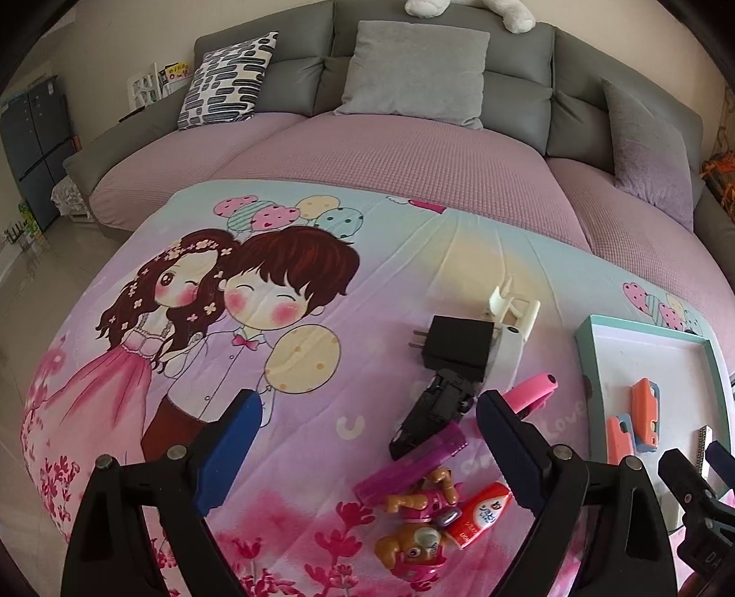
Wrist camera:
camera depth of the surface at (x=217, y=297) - 26 cm.
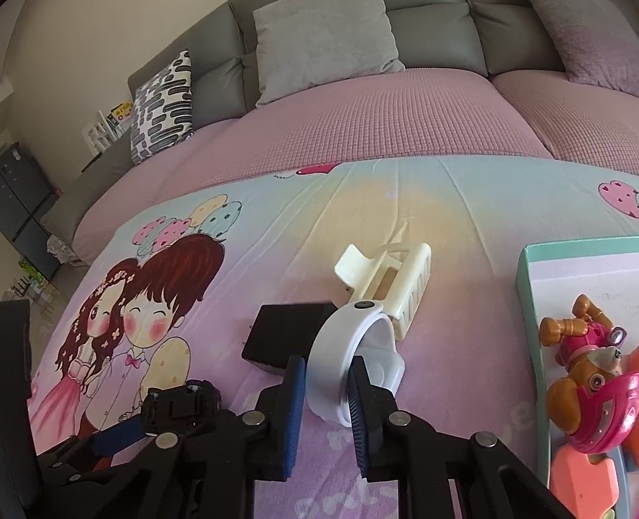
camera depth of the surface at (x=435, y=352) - 14 cm.
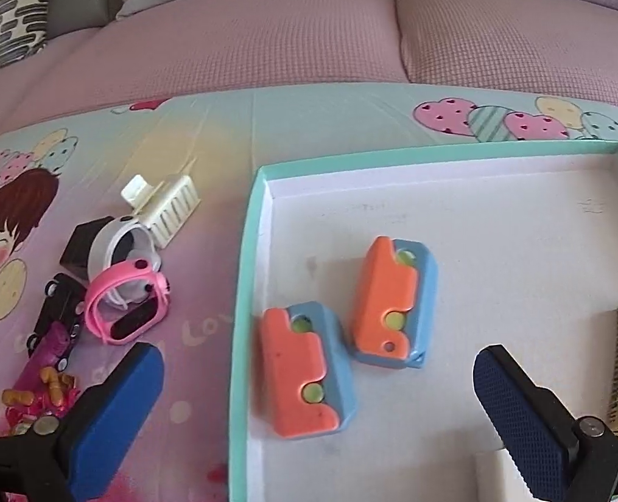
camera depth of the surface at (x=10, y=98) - 60 cm.
